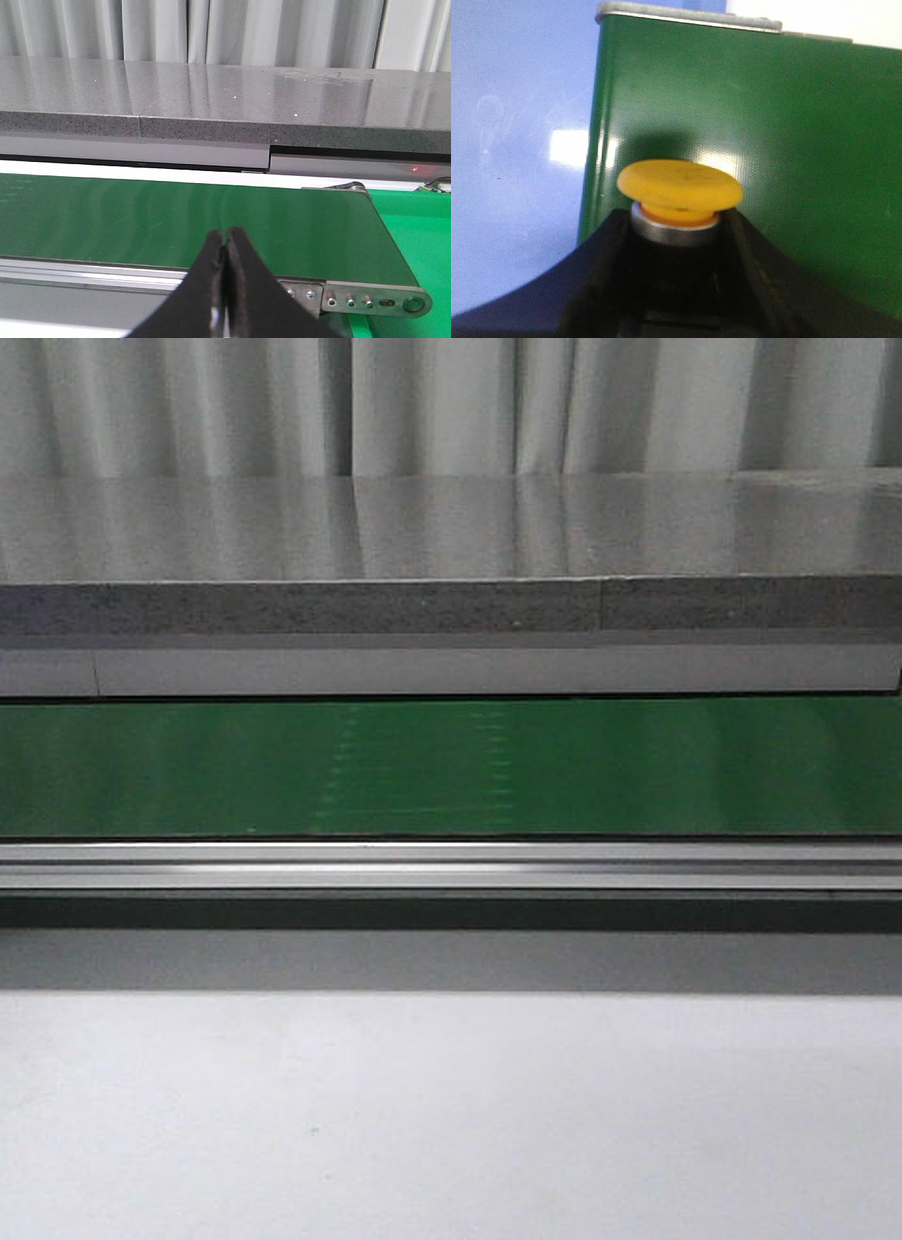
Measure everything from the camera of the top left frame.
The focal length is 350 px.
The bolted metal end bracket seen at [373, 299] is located 21 centimeters from the end effector's fingertips.
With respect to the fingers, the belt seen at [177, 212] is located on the left.
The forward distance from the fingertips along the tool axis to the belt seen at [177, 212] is 22 centimeters.
